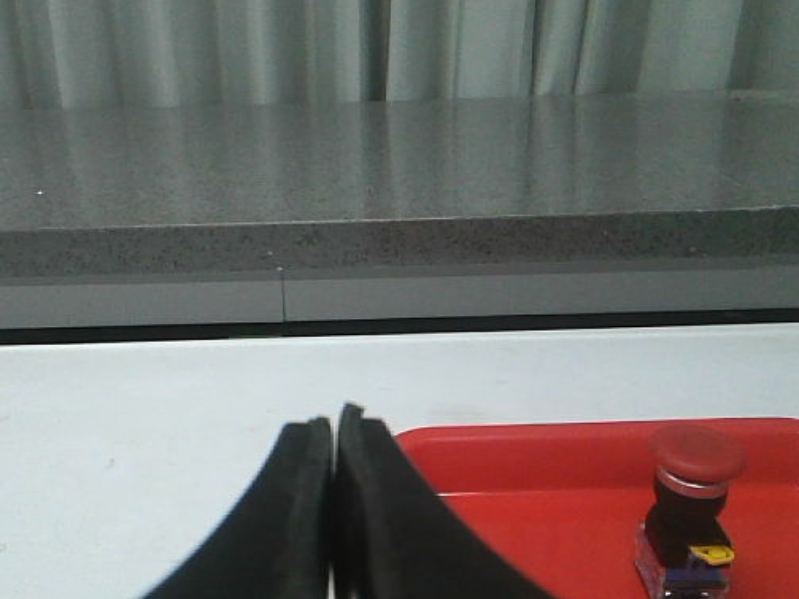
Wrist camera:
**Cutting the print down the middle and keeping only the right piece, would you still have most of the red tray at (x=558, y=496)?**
yes

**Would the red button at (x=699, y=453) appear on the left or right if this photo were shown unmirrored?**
right

